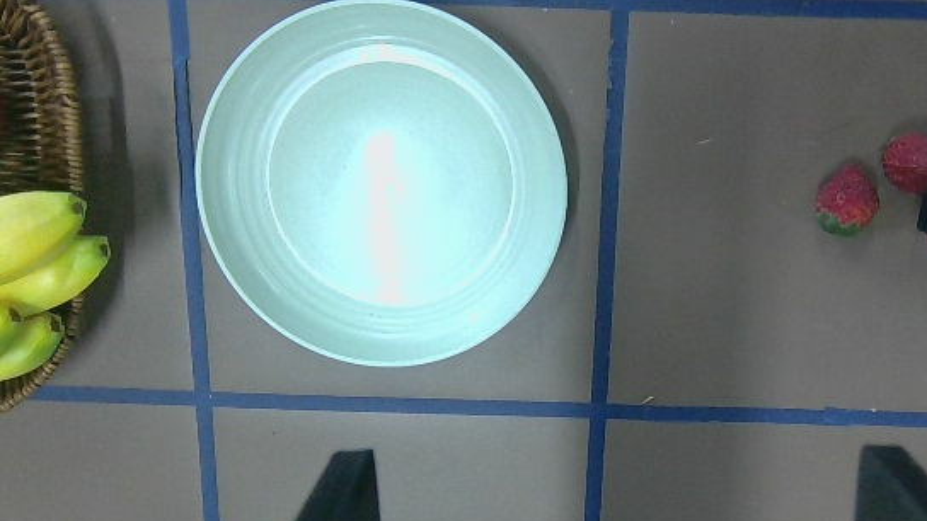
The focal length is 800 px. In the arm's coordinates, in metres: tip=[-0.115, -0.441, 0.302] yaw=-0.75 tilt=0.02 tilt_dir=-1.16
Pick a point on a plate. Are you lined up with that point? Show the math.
Plate: at (384, 183)
Going straight down, the gripper lands at: (580, 225)
Gap right in the picture ≈ -0.108 m
Gap up in the picture ≈ 0.028 m
Picture right, in the arm's axes = (cos(yaw), sin(yaw)) = (cos(-0.75), sin(-0.75)) = (0.732, -0.682)
Picture up, in the arm's axes = (-sin(yaw), cos(yaw)) = (0.682, 0.732)
Move = gap right × picture right + gap up × picture up = -0.108 × (0.732, -0.682) + 0.028 × (0.682, 0.732) = (-0.060, 0.094) m
New position = tip + move = (-0.115, -0.441) + (-0.060, 0.094) = (-0.175, -0.347) m
Length of the move = √((-0.060)² + 0.094²) = 0.112 m
Lined up (within 0.02 m)? 0.112 ≥ 0.02, so no
